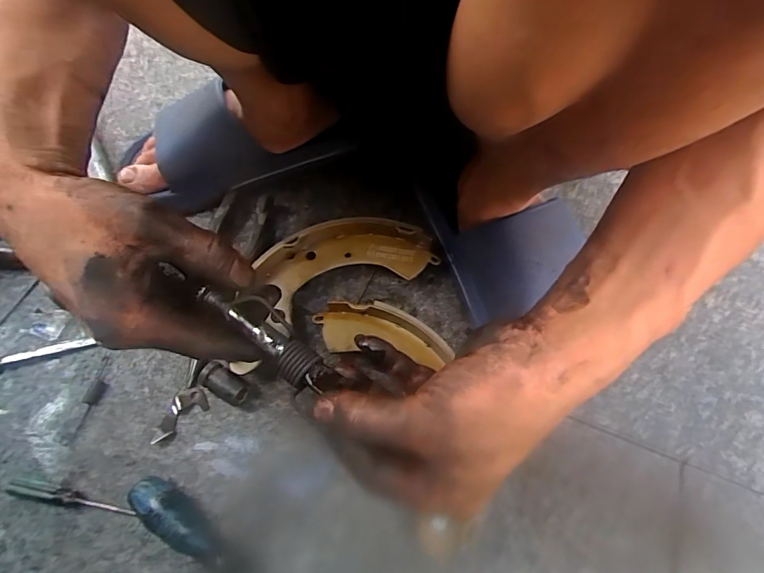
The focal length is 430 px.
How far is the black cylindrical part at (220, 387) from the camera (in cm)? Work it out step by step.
Edge pixels: (202, 368), (246, 400)
True span across the line of sight ≈ 4.5 cm
Span in the image = √((246 - 202)² + (400 - 368)²) = 54 px
Depth = focal length × true span / span in the image = 430 × 4.5 / 54 = 35.8 cm
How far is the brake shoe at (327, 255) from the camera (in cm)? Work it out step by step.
Edge pixels: (259, 281), (417, 227)
True span across the line of sight ≈ 16.3 cm
Span in the image = √((417 - 259)² + (281 - 227)²) = 167 px
Depth = focal length × true span / span in the image = 430 × 16.3 / 167 = 42.0 cm
